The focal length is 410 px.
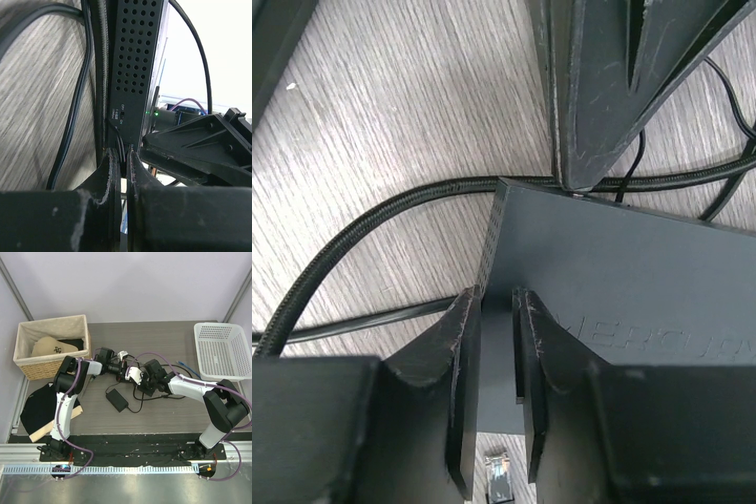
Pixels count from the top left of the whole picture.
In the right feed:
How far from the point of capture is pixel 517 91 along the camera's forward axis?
152mm

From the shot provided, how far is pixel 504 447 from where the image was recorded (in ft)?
0.626

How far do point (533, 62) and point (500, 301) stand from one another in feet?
0.288

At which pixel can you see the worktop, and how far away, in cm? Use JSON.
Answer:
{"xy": [380, 126], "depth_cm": 14.7}

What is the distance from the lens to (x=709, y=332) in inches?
6.01

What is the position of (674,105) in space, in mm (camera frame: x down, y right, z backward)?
(-59, 68, -163)

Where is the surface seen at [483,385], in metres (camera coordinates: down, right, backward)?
(0.047, -0.007, -0.146)

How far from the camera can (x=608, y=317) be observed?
0.146 meters

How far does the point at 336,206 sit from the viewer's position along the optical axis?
0.497 feet

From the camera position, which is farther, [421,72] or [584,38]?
[421,72]

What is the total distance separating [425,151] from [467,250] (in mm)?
41

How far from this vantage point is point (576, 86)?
117mm

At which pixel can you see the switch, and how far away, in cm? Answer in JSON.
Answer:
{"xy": [653, 285], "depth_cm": 14.4}

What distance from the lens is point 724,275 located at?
14.7 centimetres

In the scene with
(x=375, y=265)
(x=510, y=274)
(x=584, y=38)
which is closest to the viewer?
(x=584, y=38)

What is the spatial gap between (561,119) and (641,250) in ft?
0.170

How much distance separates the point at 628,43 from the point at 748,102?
0.085m

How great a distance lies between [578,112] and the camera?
0.399 feet

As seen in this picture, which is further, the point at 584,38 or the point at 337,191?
the point at 337,191
